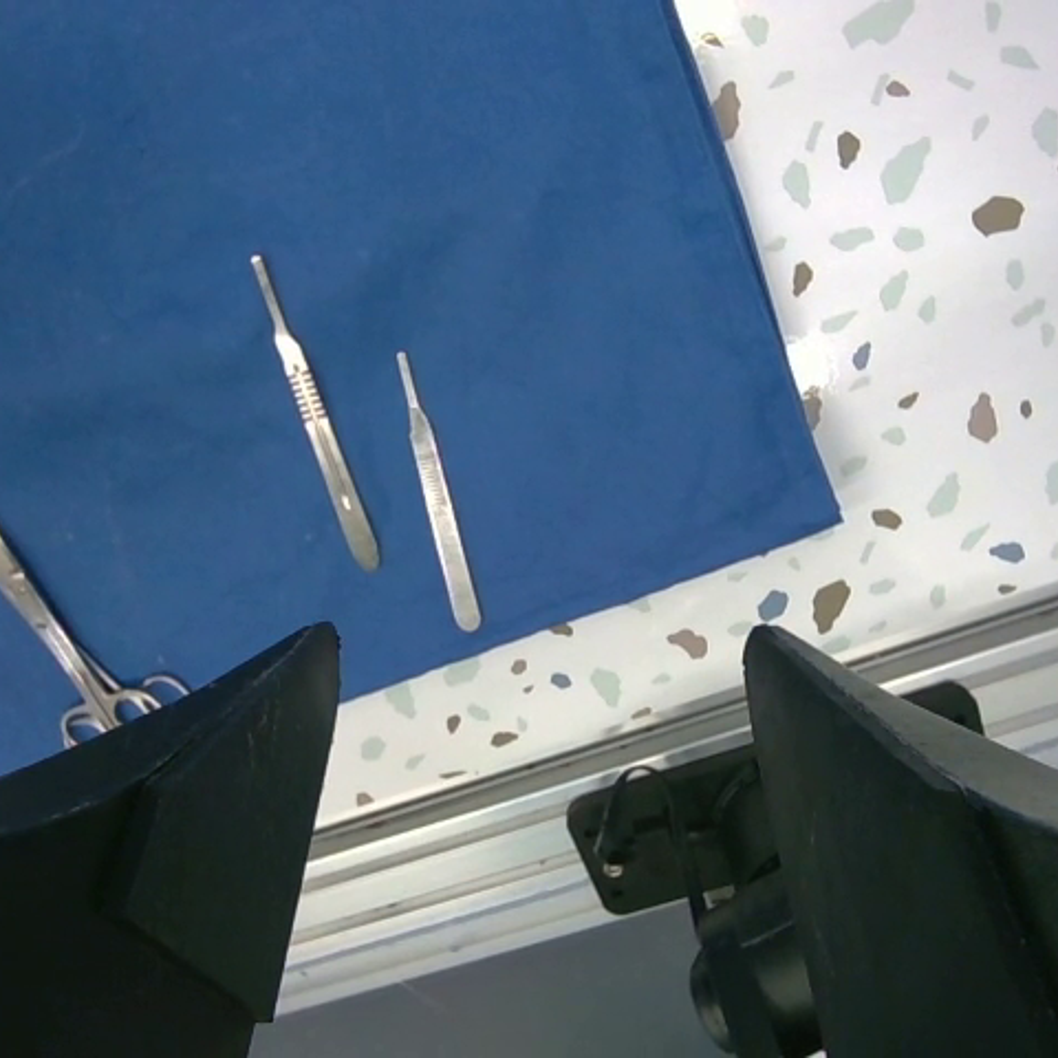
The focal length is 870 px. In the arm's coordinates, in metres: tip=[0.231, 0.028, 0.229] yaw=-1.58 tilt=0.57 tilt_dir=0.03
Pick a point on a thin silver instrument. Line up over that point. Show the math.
Thin silver instrument: pixel (358, 530)
Where the gripper would land: (560, 426)
Error right in the image: about -0.087 m
Error up in the image: about -0.046 m
Image right, in the arm's axes = (cos(yaw), sin(yaw)) = (cos(-1.58), sin(-1.58)) = (-0.009, -1.000)
Image up, in the arm's axes = (-sin(yaw), cos(yaw)) = (1.000, -0.009)
Move = error right * image right + error up * image up = -0.087 * (-0.009, -1.000) + (-0.046) * (1.000, -0.009) = (-0.045, 0.087) m
Goal = tip + move = (0.231, 0.028) + (-0.045, 0.087) = (0.186, 0.115) m
Distance to move = sqrt((-0.045)^2 + 0.087^2) = 0.098 m
Lined up to begin with (within 0.02 m)? 0.098 >= 0.02, so no
